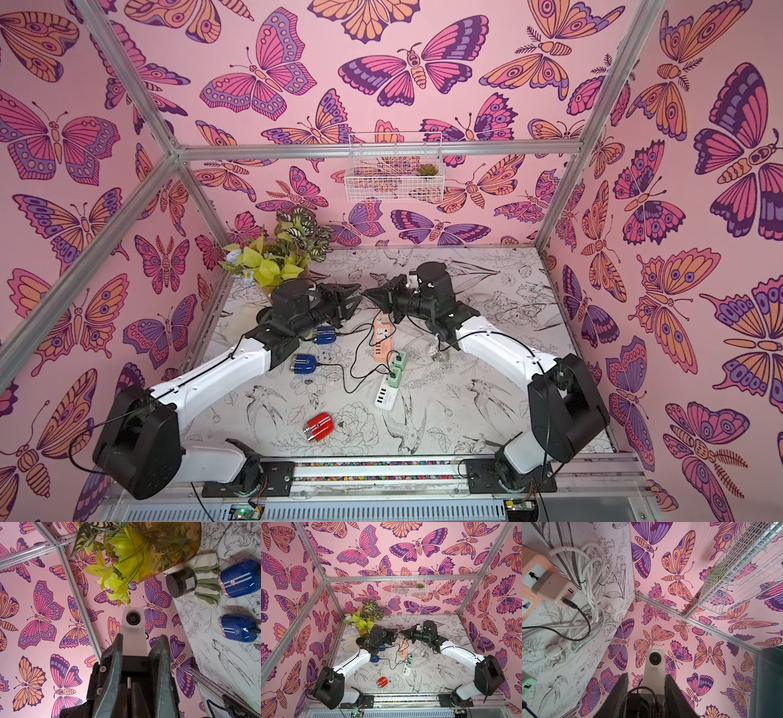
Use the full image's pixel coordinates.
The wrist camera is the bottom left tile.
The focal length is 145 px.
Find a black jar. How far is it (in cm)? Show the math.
Pixel: (181, 584)
Endpoints: (177, 571), (186, 593)
Apparent size = √((186 − 177)² + (593 − 571)²) = 24 px
Physical size ≈ 6.3 cm
Distance = focal length × physical size / apparent size = 145 × 6.3 / 24 = 38.1 cm
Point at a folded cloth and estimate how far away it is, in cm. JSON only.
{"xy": [207, 580], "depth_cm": 35.8}
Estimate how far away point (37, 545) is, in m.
0.638
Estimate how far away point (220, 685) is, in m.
0.502
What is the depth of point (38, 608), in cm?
66.7
